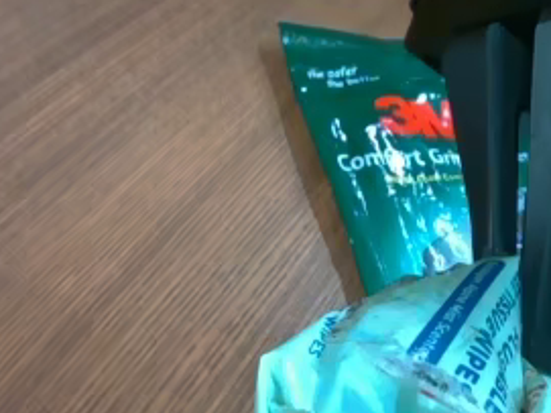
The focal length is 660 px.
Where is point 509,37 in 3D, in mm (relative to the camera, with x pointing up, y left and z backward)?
(41, -56, -154)

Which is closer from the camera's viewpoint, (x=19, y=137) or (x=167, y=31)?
(x=19, y=137)

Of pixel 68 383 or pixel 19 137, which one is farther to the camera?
pixel 19 137

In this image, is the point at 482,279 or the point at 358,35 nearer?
the point at 482,279

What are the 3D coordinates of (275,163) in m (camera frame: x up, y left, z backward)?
(0.021, -0.001, -0.339)

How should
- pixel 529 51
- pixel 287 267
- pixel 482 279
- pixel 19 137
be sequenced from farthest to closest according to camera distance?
pixel 19 137
pixel 287 267
pixel 529 51
pixel 482 279

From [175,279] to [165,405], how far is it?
2.16 inches

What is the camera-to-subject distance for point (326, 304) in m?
0.293

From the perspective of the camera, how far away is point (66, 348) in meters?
0.267

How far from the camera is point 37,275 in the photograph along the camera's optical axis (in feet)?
0.934

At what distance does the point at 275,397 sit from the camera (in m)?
0.097

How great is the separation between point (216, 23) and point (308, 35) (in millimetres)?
53

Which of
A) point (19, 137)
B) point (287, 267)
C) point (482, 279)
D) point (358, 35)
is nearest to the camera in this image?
point (482, 279)

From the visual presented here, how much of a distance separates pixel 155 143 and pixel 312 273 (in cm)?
10.0

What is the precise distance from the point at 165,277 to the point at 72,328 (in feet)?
0.133

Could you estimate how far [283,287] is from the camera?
0.295m

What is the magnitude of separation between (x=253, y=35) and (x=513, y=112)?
0.856 feet

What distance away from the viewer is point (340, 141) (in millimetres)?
335

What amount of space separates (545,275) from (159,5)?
31.7 cm

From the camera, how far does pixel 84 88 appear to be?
1.147 ft

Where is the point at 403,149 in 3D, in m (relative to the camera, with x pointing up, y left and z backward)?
(0.029, -0.066, -0.336)

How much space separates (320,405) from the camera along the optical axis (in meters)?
0.091

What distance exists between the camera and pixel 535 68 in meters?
0.137
